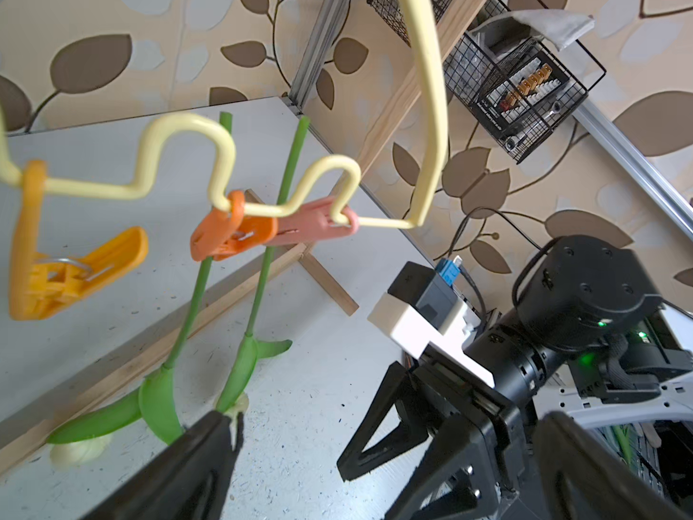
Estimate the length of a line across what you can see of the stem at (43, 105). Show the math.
True span ≈ 7.2 cm
Edge pixels: (24, 131), (56, 89)
Span in pixels = √((56 - 24)² + (131 - 89)²) = 53 px
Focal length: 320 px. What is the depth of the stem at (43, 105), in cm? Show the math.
Depth = focal length × true span / span in pixels = 320 × 7.2 / 53 = 43.5 cm
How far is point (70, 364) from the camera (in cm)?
33.6
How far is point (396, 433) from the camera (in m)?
0.23
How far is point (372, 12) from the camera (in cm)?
68.0
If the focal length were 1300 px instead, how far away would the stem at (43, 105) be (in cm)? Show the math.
Depth = focal length × true span / span in pixels = 1300 × 7.2 / 53 = 176.6 cm
